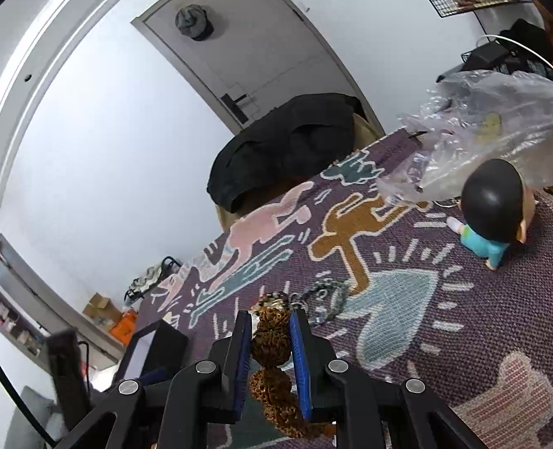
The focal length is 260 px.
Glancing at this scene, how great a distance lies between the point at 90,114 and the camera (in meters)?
1.386

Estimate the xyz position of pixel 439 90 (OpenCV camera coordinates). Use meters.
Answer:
(0.228, -0.198, 0.270)

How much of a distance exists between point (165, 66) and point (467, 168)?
1783 mm

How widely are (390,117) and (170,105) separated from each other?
140.6cm

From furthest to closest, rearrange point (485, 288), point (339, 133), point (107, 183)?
point (107, 183) → point (339, 133) → point (485, 288)

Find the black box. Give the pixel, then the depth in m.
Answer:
(158, 349), 0.311 m

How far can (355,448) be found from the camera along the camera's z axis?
0.130 feet

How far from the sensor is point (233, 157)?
71.2 centimetres

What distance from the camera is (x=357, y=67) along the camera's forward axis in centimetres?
128.0

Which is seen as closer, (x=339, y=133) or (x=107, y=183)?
(x=339, y=133)

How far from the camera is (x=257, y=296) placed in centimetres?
34.9

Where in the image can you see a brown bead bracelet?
(271, 349)

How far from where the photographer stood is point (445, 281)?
18.8 cm

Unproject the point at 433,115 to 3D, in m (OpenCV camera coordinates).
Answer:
(0.207, -0.151, 0.272)

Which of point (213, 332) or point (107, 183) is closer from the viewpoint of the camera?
point (213, 332)

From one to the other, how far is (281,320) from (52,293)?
2951mm

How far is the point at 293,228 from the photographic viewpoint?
0.440 meters

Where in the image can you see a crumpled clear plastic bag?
[488, 125]

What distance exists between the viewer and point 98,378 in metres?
2.176

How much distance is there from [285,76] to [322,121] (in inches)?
43.70
